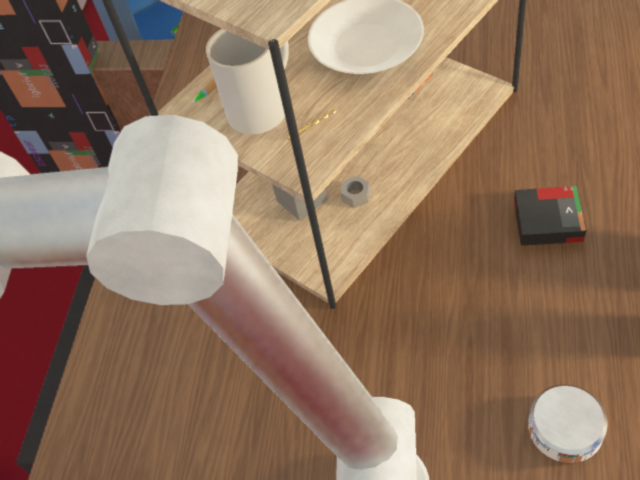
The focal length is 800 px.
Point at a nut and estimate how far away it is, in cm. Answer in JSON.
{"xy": [352, 186], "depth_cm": 117.0}
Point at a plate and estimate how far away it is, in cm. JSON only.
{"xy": [365, 35], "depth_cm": 103.0}
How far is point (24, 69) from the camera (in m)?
1.82
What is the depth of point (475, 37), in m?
1.35
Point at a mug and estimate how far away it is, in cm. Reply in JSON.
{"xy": [246, 82], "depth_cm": 89.2}
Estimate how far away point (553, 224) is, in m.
1.08
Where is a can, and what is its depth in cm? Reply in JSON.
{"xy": [567, 423], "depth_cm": 91.2}
